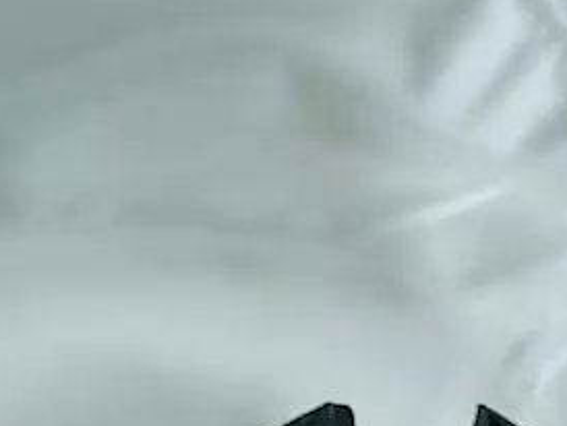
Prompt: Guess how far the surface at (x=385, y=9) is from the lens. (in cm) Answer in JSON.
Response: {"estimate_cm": 16.4}

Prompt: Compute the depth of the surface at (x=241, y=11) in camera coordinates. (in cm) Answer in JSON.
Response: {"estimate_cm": 16.5}

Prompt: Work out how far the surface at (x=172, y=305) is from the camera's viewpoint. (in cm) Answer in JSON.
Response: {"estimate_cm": 16.9}

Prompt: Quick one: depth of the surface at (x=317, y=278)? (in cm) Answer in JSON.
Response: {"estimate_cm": 16.8}

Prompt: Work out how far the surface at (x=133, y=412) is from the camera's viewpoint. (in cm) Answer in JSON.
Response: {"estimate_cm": 17.1}

